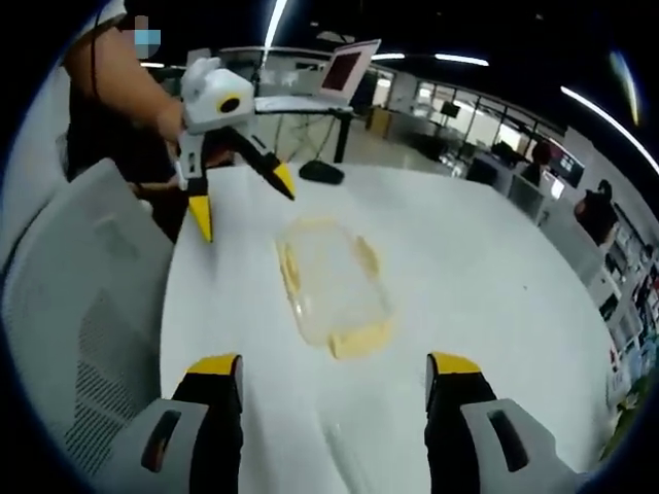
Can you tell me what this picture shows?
A wide-angle view of an office shows a gripper reaching over a white table with a clear container on it, while a person at the left holds another gripper.
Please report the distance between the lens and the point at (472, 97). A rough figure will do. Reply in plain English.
Estimated at 3579 millimeters.
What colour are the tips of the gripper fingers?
The tips of the gripper fingers are yellow.
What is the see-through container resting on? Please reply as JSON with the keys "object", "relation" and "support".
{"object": "see-through container", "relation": "on", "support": "white table"}
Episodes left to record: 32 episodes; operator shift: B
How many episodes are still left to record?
32 episodes
